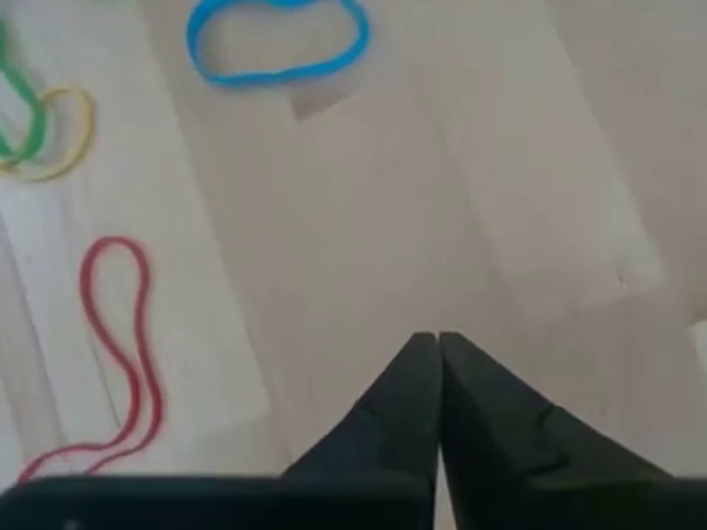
Of pixel <387, 154> and pixel <432, 396>, the shallower in depth is pixel <432, 396>.
Of pixel <20, 387> and pixel <333, 336>, the shallower in depth is pixel <333, 336>.
Of pixel <7, 152> and pixel <303, 87>, the shallower in depth is pixel <303, 87>.
In camera coordinates, pixel <575, 281> has a depth of 17.9 centimetres.
The distance from pixel <303, 87> to pixel <7, 152> is 13.6 centimetres.
Taking depth into account, pixel <575, 281> and pixel <432, 396> are 11.9 centimetres apart.
